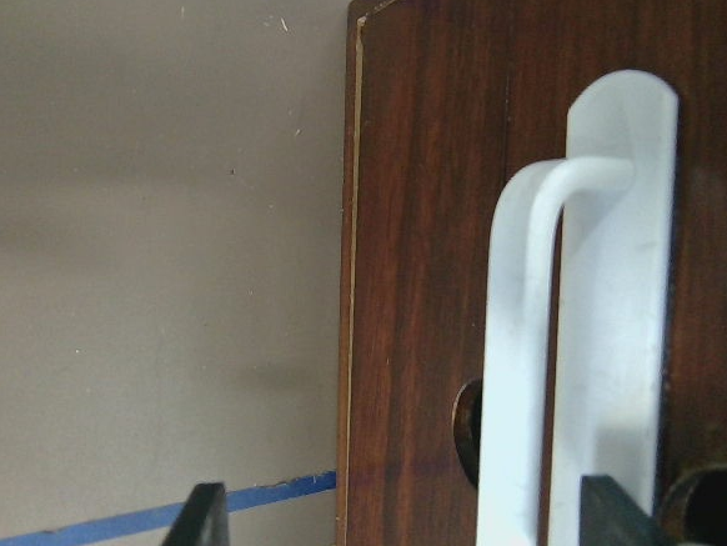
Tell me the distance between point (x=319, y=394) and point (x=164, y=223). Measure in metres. 0.111 metres
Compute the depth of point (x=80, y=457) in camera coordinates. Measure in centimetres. 23.9 centimetres
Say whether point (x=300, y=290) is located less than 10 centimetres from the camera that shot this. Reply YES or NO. NO
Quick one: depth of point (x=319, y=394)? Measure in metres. 0.288 metres
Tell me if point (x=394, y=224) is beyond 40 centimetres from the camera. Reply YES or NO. NO
